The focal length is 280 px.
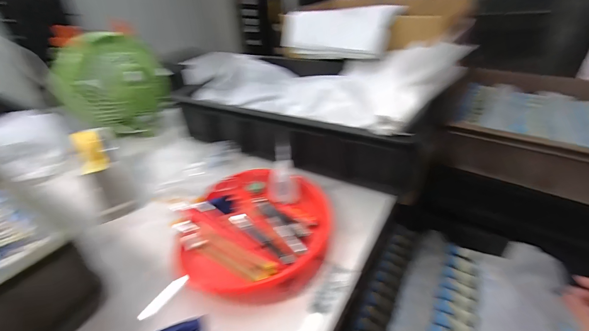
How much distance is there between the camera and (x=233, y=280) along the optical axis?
382 millimetres

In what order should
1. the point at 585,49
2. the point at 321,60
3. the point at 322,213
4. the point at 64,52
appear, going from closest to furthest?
the point at 322,213 < the point at 64,52 < the point at 321,60 < the point at 585,49

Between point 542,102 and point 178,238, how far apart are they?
910mm

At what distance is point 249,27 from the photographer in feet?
8.106

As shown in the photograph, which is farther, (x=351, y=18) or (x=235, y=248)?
(x=351, y=18)

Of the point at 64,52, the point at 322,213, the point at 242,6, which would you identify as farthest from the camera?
the point at 242,6

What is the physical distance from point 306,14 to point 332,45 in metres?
0.117

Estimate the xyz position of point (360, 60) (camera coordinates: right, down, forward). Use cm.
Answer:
(18.7, -29.8, 78.3)

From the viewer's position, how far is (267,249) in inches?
16.15

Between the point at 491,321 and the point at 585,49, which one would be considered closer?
the point at 491,321

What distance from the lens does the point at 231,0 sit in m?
2.456

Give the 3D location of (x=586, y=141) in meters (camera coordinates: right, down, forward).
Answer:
(0.648, -0.054, 0.611)

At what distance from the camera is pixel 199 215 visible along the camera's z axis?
1.571 ft

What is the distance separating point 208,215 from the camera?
478 mm

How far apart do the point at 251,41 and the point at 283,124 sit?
225.3 cm

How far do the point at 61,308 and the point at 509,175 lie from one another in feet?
2.668

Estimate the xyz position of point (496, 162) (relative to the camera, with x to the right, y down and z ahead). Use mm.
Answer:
(447, -6, 609)

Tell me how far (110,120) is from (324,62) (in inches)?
23.69

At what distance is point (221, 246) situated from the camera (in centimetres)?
42.4

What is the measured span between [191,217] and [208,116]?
27.7 centimetres

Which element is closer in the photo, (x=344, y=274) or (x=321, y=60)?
(x=344, y=274)

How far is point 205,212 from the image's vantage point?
0.485 m

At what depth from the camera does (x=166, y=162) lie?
64.8cm
